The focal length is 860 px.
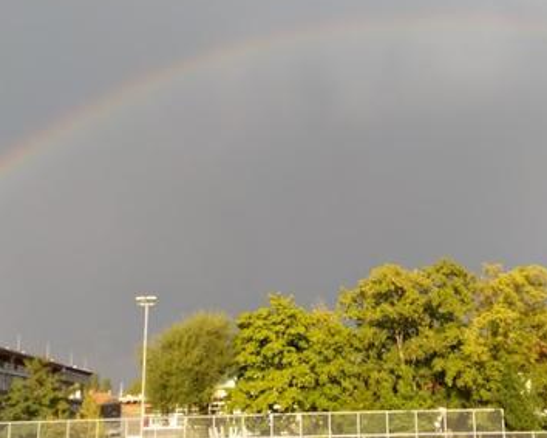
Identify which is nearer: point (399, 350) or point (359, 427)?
point (359, 427)

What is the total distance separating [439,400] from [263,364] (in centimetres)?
1399

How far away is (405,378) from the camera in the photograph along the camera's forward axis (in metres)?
66.0

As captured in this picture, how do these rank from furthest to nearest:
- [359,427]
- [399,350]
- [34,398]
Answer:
[34,398]
[399,350]
[359,427]

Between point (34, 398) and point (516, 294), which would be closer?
point (516, 294)

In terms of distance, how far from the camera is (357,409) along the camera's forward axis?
66012 millimetres

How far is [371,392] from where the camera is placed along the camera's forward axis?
218 feet

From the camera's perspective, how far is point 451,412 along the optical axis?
5700cm

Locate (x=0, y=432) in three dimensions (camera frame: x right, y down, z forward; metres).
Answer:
(-18.22, 14.27, 59.63)

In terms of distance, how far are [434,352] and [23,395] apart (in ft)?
128

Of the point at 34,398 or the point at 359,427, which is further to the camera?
the point at 34,398

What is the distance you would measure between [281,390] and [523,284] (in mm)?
20900

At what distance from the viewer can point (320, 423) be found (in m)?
57.5

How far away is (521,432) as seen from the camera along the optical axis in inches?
2280

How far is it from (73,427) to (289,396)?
16145 millimetres

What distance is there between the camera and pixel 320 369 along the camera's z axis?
66759 mm

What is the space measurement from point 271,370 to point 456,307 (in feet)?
50.1

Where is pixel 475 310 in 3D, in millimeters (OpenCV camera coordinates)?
(16306, 7353, 68447)

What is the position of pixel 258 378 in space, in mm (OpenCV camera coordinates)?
(-1063, 12410, 67758)

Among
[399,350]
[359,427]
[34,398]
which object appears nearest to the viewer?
[359,427]

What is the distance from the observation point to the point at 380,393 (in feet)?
216

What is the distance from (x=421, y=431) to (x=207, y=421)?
14355 mm

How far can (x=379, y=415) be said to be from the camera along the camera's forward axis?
57341mm
